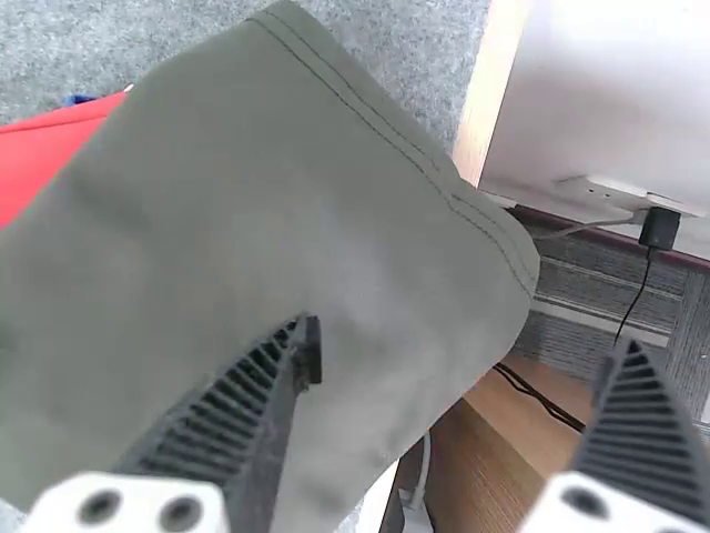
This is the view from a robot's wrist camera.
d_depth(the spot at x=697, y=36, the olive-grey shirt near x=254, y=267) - 0.341 meters
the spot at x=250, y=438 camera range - 0.092 meters
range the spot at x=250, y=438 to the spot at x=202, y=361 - 0.114 meters
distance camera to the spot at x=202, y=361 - 0.199 meters
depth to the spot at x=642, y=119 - 0.755 meters
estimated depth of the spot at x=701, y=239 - 1.241 meters
